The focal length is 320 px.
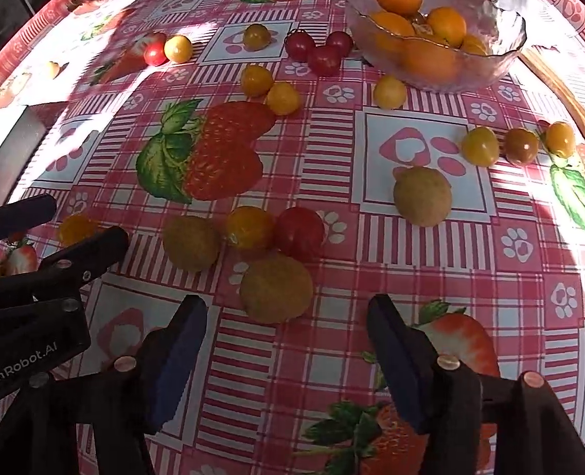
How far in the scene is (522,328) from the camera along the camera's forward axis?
0.366 ft

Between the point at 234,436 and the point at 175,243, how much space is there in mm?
85

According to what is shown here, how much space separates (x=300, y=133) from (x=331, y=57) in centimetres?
6.1

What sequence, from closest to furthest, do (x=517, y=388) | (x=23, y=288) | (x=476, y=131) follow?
(x=517, y=388) < (x=23, y=288) < (x=476, y=131)

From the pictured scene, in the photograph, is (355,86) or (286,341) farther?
(355,86)

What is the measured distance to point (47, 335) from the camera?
0.253 feet

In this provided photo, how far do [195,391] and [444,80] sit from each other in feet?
0.671

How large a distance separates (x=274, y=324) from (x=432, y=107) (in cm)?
15.5

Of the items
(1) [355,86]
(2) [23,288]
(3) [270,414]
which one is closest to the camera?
(2) [23,288]

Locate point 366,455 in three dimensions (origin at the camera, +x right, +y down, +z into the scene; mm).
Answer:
(29, 86, 100)

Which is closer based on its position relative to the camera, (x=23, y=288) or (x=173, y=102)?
(x=23, y=288)

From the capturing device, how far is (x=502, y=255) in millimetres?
127

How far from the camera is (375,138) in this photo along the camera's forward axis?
0.538 feet

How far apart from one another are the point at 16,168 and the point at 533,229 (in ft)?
1.213

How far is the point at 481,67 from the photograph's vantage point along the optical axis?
13.2cm

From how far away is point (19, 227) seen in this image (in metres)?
0.133

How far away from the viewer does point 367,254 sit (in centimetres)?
13.7

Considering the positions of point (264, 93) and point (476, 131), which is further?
point (264, 93)

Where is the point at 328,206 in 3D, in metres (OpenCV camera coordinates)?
(0.017, -0.015, 0.149)

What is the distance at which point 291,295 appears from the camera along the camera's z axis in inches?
4.48

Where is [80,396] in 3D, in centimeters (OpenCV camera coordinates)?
(-5.1, 3.9, 5.7)

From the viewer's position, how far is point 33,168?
196mm

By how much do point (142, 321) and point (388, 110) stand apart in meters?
0.176
